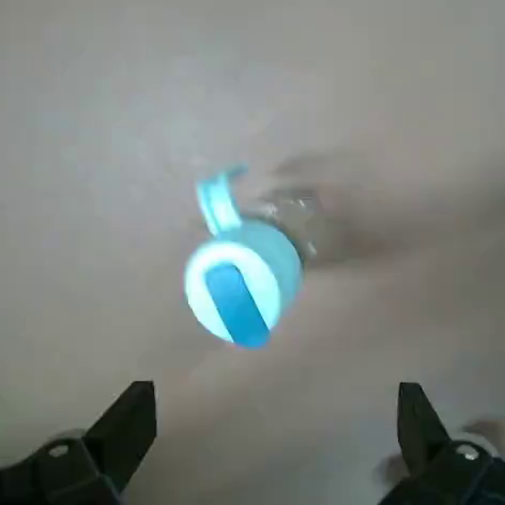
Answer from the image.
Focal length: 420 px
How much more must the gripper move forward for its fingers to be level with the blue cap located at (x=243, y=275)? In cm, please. About 7.9 cm, forward only.
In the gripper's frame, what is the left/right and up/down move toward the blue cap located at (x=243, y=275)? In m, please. Shift 0.025 m left and 0.029 m up.
